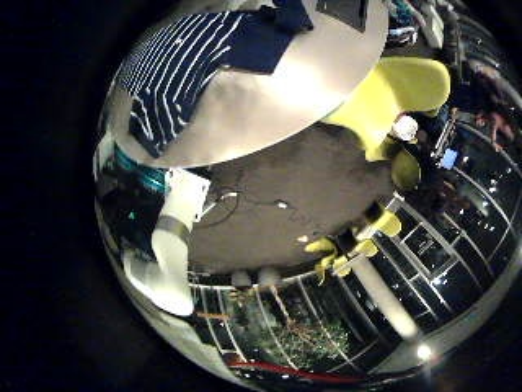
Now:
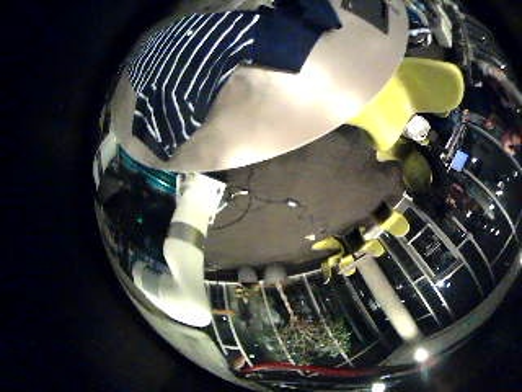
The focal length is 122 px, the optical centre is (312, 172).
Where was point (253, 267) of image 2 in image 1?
[247, 270]
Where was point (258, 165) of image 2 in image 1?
[245, 166]
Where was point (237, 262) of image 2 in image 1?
[230, 265]
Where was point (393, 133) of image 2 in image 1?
[380, 132]
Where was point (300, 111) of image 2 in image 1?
[277, 110]
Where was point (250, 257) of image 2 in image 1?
[243, 259]
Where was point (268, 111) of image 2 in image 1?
[246, 111]
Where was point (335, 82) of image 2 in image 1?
[309, 82]
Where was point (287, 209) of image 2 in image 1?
[278, 211]
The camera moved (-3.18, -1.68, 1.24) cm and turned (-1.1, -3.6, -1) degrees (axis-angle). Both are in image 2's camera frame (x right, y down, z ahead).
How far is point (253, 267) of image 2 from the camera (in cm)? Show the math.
Same point in image 1: (247, 270)
Lens distortion: too large to triangulate
Depth by eye ≈ 210.7 cm
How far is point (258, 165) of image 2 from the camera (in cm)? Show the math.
Same point in image 1: (245, 166)
Lens distortion: too large to triangulate
Depth by eye ≈ 102.9 cm
